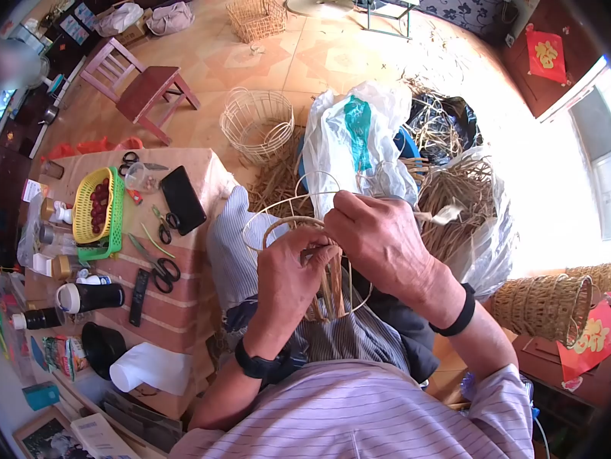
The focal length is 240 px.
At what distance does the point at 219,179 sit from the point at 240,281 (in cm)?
27.7

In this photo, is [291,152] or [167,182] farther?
[291,152]

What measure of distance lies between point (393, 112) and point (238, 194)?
641 mm

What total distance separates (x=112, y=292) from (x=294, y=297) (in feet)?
1.654

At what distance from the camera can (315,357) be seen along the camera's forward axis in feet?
1.131

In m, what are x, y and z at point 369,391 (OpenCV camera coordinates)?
(0.090, 0.217, 0.252)

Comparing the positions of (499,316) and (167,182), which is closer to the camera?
(167,182)

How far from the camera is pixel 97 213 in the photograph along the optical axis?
479mm

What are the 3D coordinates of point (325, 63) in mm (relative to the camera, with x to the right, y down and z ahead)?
(121, -883, 1020)

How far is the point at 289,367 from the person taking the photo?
28.7 cm

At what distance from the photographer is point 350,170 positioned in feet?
2.465

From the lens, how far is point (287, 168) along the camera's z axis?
0.931m

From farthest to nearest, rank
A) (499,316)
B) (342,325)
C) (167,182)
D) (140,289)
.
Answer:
(499,316) → (167,182) → (140,289) → (342,325)

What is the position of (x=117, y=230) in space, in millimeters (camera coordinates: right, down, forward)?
(-479, -1, 457)

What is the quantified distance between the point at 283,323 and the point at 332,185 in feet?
1.571

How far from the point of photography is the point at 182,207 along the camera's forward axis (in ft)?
1.596

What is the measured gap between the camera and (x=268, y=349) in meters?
0.265

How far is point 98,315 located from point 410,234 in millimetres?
772

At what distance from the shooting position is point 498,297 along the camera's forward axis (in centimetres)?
77.4

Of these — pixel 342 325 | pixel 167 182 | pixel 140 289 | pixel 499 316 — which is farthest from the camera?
pixel 499 316

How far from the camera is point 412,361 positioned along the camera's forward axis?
1.174 ft

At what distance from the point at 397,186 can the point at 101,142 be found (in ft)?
4.253

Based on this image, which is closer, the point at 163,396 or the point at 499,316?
the point at 163,396
